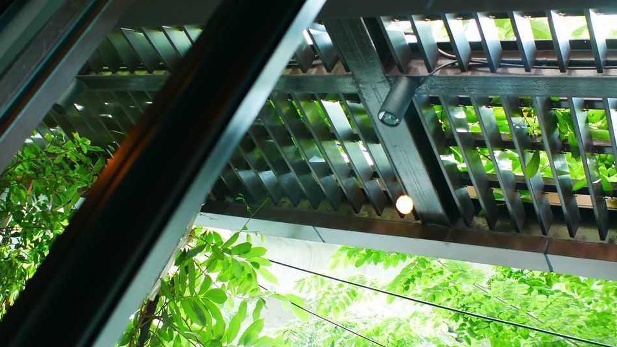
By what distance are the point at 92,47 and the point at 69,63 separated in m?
0.05

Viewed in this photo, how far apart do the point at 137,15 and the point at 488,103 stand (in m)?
1.30

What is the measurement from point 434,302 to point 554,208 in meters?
2.35

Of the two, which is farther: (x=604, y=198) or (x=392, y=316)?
(x=392, y=316)

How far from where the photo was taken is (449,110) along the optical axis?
2.14 m

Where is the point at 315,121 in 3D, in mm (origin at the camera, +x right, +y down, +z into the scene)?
(29, -202, 2453)

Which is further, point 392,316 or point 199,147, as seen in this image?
point 392,316

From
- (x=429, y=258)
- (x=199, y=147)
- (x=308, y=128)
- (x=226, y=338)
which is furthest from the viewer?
(x=429, y=258)

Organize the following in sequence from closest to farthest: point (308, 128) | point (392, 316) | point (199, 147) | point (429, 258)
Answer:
point (199, 147)
point (308, 128)
point (429, 258)
point (392, 316)

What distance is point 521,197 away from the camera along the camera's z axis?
2431mm

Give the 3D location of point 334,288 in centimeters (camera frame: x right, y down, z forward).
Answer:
(23, 101, 552)

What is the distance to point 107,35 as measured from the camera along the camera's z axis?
1037mm

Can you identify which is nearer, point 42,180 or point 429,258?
point 42,180

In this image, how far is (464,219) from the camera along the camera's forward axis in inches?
98.4

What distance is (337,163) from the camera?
8.49 ft

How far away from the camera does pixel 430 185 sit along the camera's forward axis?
7.84 feet

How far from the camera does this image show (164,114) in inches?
8.7

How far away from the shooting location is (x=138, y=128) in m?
0.23

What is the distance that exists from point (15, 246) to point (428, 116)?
1.37 metres

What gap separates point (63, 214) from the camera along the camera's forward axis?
173 cm

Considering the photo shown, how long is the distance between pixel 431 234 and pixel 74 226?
8.03 feet

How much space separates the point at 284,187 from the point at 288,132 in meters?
0.30

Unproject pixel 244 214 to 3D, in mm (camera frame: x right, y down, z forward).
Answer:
(-307, 194, 2997)
